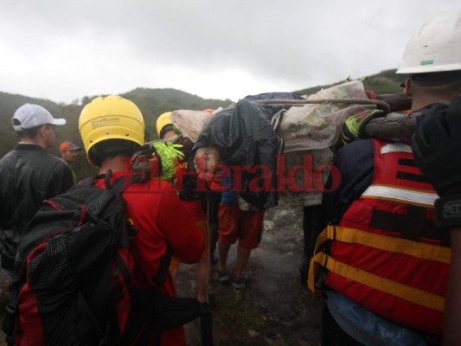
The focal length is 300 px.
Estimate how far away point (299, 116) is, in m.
1.02
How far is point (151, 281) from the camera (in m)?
1.05
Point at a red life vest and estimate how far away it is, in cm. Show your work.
Location: (390, 245)
Edge pixels: (385, 143), (393, 321)
Apparent size = sqrt((393 - 385)**2 + (321 - 143)**2) = 178 px
True size ~ 48.5 cm
Distance from the camera = focal length * true size / apparent size = 300 * 48.5 / 178 = 81.7 cm
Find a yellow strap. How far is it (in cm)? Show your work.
Location: (382, 284)
Edge pixels: (315, 258), (443, 306)
Apparent size = sqrt((443 - 315)**2 + (306 - 258)**2) = 137 px
True size ~ 37.6 cm
Distance from the camera = focal length * true size / apparent size = 300 * 37.6 / 137 = 82.3 cm
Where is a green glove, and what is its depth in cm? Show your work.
Location: (358, 124)
Edge pixels: (341, 138), (380, 109)
Apparent size = sqrt((380 - 341)**2 + (138 - 109)**2) = 49 px
True size ~ 15.9 cm
Distance from the camera = focal length * true size / apparent size = 300 * 15.9 / 49 = 97.3 cm
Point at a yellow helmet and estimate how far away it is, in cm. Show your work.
Location: (111, 121)
Edge pixels: (79, 123), (144, 119)
Apparent size = sqrt((144 - 79)**2 + (123 - 119)**2) = 65 px
True size ~ 23.6 cm
Distance from the camera = focal length * true size / apparent size = 300 * 23.6 / 65 = 108.9 cm
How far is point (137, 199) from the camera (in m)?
0.99
